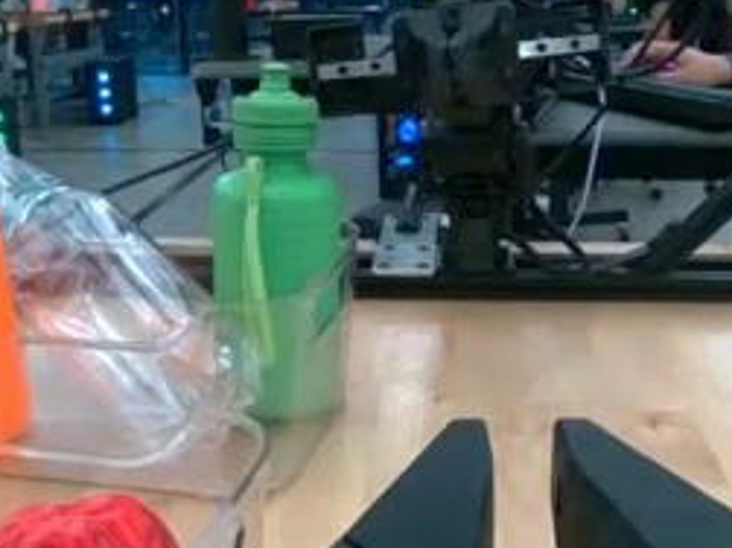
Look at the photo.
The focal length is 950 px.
Question: Estimate the true distance between point <710, 517> and point <622, 295>.
Answer: 694 millimetres.

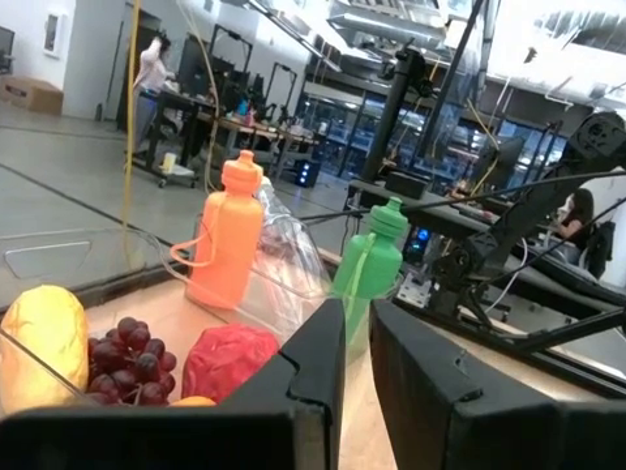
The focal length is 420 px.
Question: Estimate the true distance between point <334, 323> and point <198, 176>.
Answer: 4660 millimetres.

